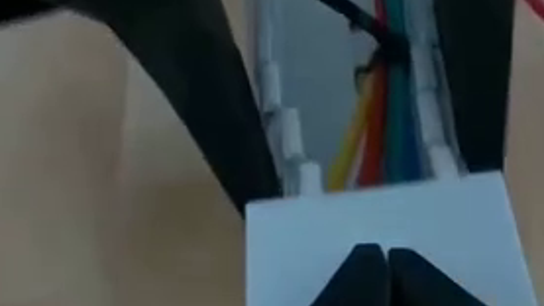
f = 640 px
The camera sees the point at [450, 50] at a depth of 5.1 inches.
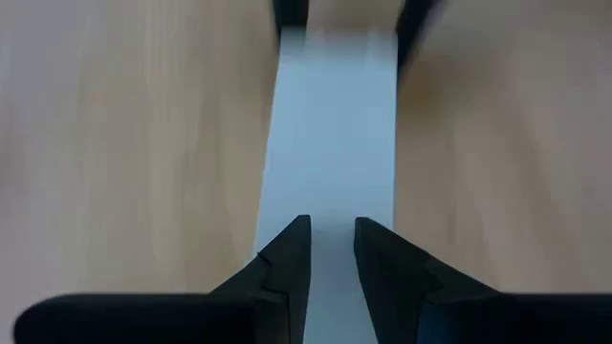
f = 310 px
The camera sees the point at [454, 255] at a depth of 5.8 inches.
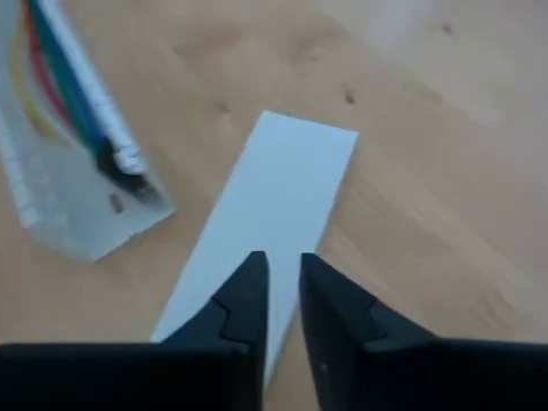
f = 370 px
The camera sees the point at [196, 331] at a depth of 2.4 inches.
